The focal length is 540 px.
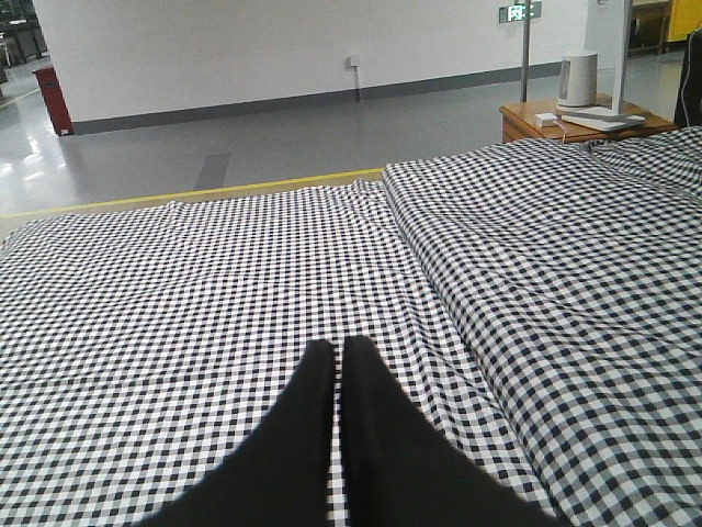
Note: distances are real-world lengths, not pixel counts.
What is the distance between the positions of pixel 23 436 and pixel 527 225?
86.7cm

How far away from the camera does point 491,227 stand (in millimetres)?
1023

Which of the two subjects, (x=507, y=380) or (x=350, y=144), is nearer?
(x=507, y=380)

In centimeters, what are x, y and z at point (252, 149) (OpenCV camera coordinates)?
(-58.1, -62.3, 370.4)

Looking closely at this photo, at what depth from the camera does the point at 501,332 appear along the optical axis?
28.83 inches

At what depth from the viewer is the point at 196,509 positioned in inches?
2.41

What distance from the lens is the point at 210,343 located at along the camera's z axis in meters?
0.886

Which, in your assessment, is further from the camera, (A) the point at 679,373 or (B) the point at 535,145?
(B) the point at 535,145

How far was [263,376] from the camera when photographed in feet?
2.633

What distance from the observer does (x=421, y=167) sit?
1.368 m

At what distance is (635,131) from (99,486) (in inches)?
66.05

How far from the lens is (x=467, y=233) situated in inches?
39.74

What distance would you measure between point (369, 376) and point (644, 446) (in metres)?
0.546

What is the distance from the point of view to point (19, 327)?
0.989 meters

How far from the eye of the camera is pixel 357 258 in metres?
1.101

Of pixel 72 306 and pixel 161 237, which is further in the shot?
pixel 161 237

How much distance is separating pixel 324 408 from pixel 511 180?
3.850 feet

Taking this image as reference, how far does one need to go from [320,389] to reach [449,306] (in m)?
0.810

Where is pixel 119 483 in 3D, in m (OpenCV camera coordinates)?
(-0.259, 0.286, 0.650)

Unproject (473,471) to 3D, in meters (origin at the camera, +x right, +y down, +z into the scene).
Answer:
(0.017, 0.029, 0.070)

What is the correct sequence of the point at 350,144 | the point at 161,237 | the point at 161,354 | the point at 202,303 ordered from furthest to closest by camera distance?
the point at 350,144
the point at 161,237
the point at 202,303
the point at 161,354

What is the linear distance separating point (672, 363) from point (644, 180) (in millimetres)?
600

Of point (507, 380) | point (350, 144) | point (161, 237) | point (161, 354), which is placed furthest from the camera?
point (350, 144)
